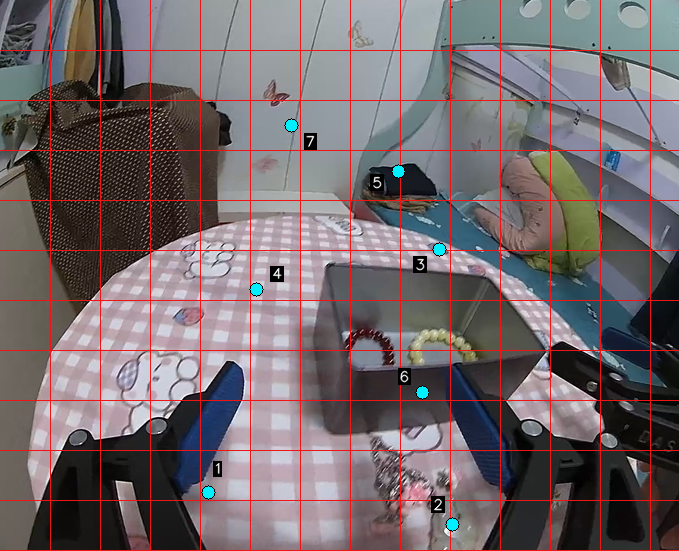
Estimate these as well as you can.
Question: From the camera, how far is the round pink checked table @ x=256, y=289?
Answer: I'd say 10.9 inches.

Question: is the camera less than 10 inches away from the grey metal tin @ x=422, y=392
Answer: yes

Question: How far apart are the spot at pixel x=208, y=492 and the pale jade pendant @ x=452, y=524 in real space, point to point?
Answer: About 5.5 inches.

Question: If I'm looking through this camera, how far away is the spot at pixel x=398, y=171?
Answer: The camera is 55.2 inches from the spot at pixel x=398, y=171.

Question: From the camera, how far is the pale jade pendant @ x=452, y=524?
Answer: I'd estimate 4.7 inches.

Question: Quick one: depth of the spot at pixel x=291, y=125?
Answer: 51.2 inches or so.

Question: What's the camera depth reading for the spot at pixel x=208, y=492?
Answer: Estimated at 4.7 inches.

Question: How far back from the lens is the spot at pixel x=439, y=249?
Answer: Roughly 16.8 inches.

